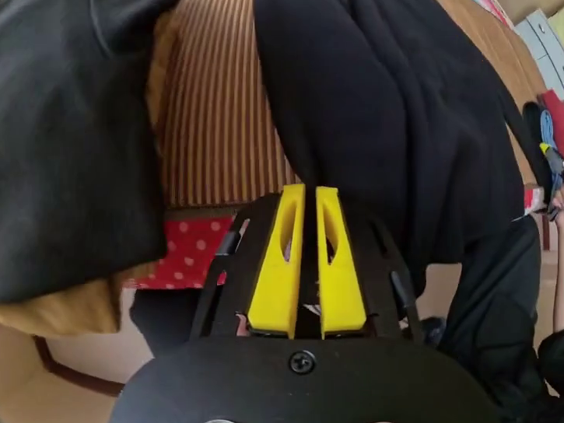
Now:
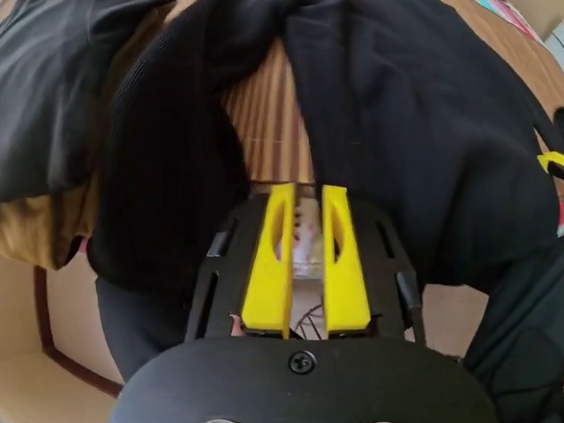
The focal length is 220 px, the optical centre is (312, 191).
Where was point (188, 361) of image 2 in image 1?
on the gripper
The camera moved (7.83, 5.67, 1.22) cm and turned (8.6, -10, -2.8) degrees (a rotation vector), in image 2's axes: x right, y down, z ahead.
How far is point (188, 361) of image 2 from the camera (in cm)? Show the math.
In image 1: it moves with the camera, so can't triangulate
Depth ≈ 4.2 cm
